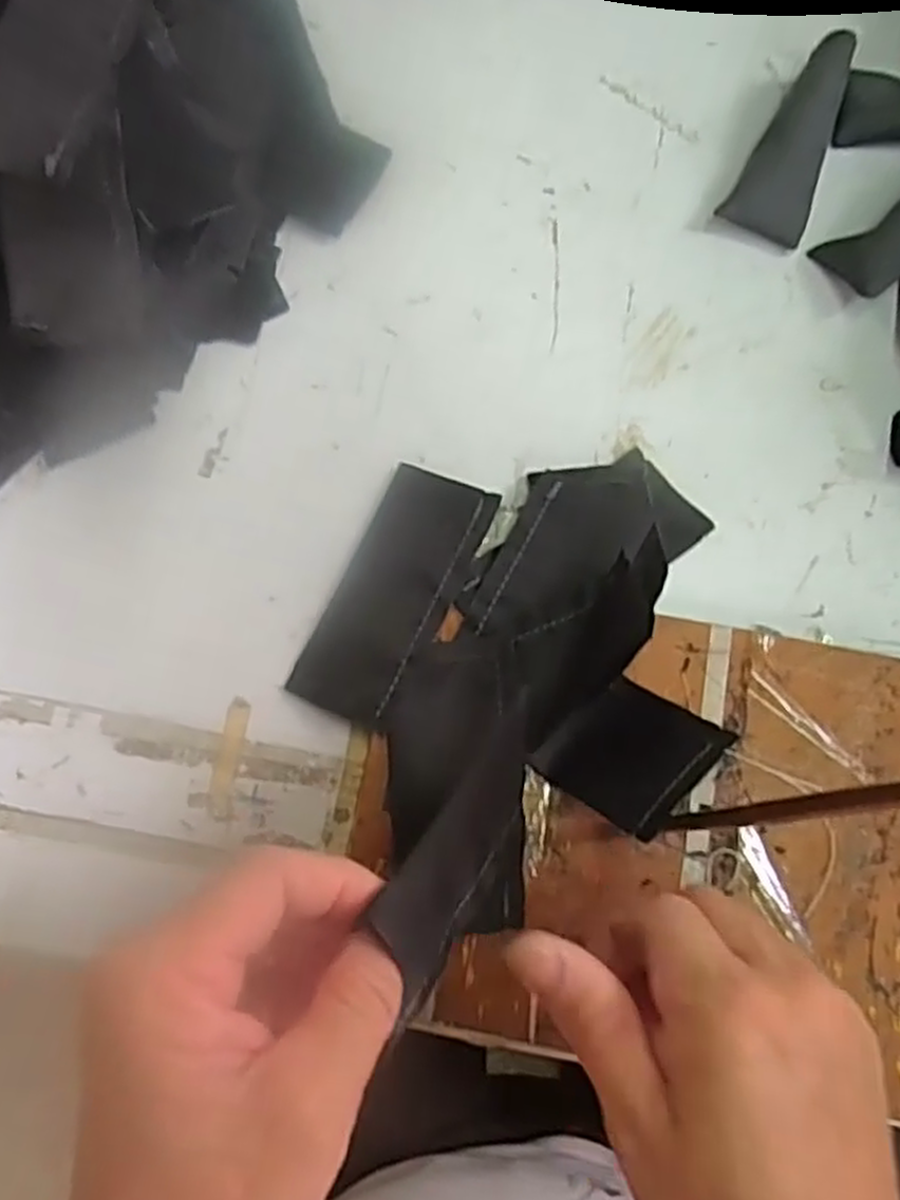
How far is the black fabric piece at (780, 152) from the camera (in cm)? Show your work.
Endpoints: (852, 31), (752, 234)
Physical size ~ 11.3 cm
Size in the image = sqrt((852 - 752)**2 + (234 - 31)**2) = 226 px
Focal length ~ 830 px
Depth = focal length * physical size / size in the image = 830 * 11.3 / 226 = 41.5 cm
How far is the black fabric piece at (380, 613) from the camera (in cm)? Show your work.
Endpoints: (456, 480), (332, 715)
Physical size ~ 11.7 cm
Size in the image = sqrt((456 - 332)**2 + (715 - 480)**2) = 266 px
Depth = focal length * physical size / size in the image = 830 * 11.7 / 266 = 36.5 cm
